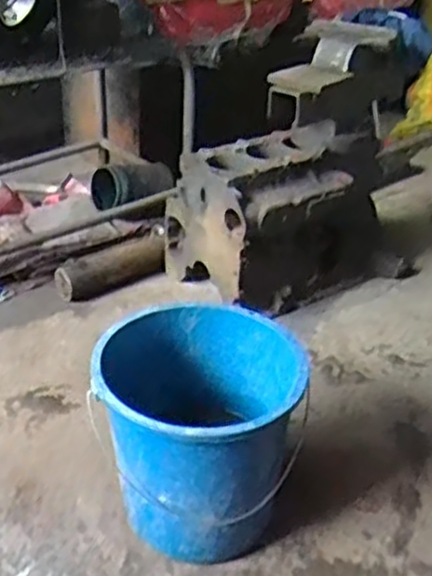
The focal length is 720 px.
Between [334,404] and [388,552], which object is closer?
[388,552]

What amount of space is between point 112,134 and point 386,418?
127.6 cm

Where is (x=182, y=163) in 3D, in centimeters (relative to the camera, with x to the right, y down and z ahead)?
(-7.3, -27.8, 158.9)

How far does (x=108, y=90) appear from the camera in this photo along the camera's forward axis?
212.1 centimetres

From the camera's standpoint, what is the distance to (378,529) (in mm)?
1100

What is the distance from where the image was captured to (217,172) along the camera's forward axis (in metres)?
1.483

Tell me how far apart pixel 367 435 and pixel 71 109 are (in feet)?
4.807

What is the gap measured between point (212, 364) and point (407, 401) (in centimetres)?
42.2

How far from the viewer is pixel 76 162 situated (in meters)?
2.274

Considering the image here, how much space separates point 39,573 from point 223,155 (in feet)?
2.942

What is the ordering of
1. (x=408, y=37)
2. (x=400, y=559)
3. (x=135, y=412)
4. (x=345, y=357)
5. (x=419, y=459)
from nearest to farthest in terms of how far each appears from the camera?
(x=135, y=412), (x=400, y=559), (x=419, y=459), (x=345, y=357), (x=408, y=37)

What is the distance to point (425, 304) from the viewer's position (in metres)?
1.596

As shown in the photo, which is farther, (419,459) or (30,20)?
(30,20)

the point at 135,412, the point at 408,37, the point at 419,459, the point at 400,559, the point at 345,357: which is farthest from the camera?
the point at 408,37

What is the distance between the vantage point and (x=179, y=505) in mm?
971

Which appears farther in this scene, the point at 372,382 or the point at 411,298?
the point at 411,298

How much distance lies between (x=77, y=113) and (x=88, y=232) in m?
0.611

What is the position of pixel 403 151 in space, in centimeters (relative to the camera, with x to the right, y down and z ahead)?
(57.7, -42.4, 223.4)

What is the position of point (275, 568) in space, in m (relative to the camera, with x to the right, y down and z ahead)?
(0.078, 0.376, 1.041)

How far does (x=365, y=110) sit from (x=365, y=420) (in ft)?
3.001

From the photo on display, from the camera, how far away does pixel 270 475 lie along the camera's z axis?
3.292 ft

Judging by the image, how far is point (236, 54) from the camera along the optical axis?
2146 millimetres

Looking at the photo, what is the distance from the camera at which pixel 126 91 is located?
2079 mm
